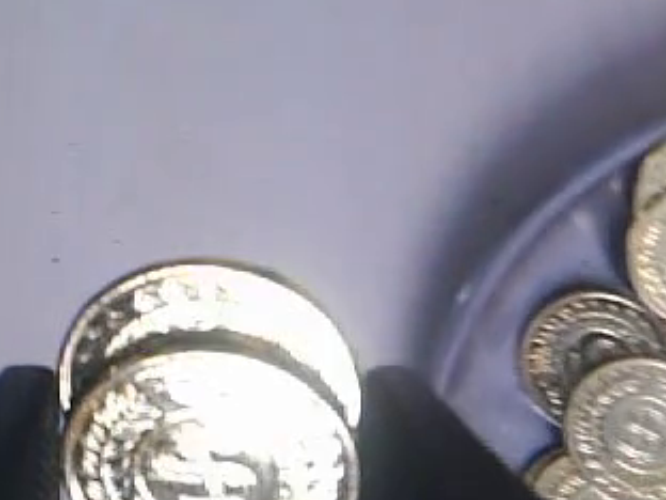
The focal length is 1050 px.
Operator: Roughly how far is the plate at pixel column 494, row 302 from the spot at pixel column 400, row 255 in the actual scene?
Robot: 2.4 cm
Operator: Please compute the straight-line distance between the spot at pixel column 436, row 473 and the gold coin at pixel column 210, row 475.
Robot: 3.1 cm
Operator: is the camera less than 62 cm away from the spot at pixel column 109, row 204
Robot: yep
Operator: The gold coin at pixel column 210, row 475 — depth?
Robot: 11.6 cm
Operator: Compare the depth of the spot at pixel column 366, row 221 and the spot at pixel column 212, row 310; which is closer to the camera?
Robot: the spot at pixel column 212, row 310
